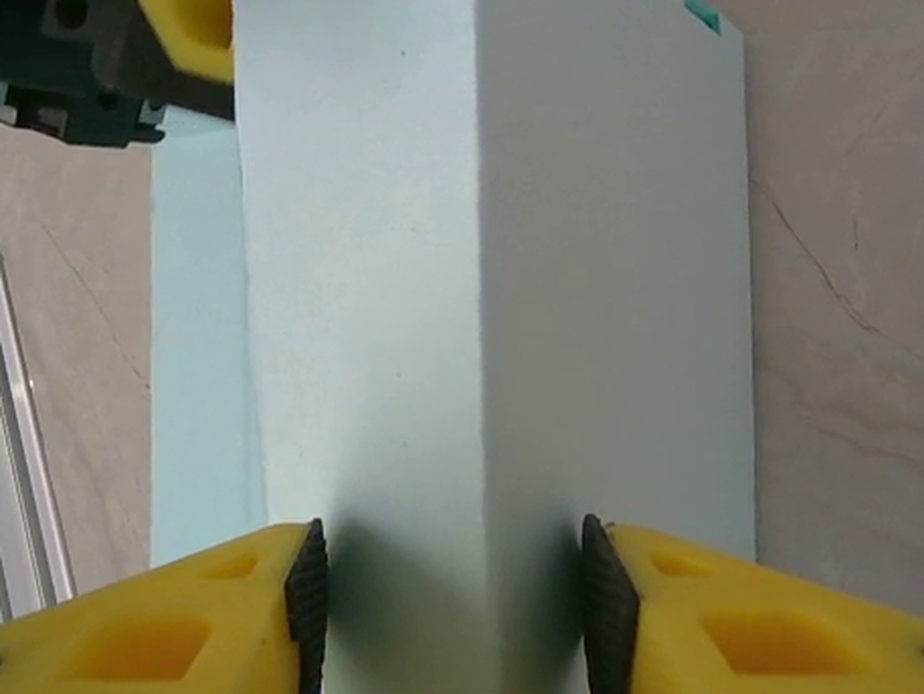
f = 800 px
Would you say the end effector should go up or down, in its camera view, to point directly at the paper box @ 474,187?

up

What is the depth gap between the gripper fingertips and the paper box @ 474,187, along the approach direction only, in centimetres? Just the number.

0.6

